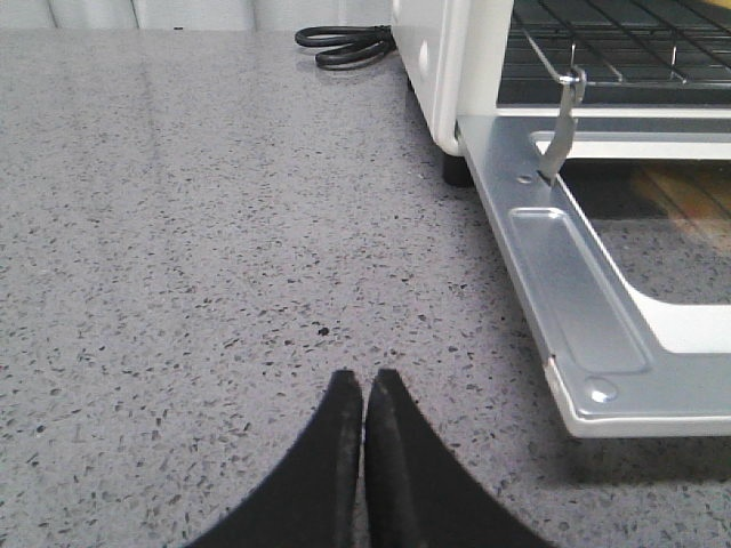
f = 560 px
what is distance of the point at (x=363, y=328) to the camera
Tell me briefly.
The point at (x=363, y=328) lies at roughly 20.0 cm from the camera.
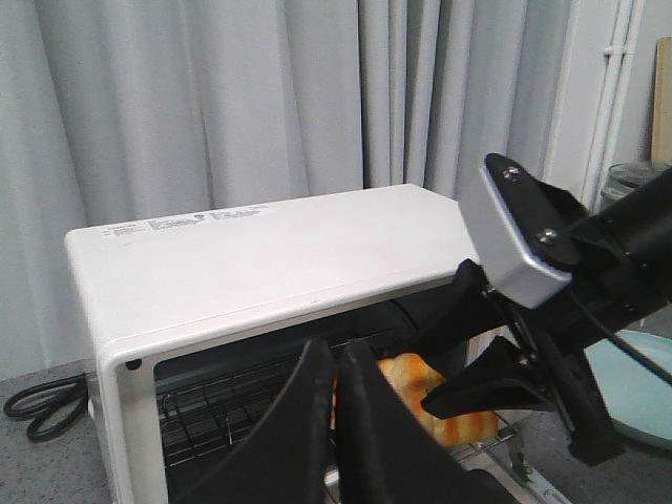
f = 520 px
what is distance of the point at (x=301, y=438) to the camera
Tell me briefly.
The point at (x=301, y=438) lies at roughly 7.4 cm from the camera.
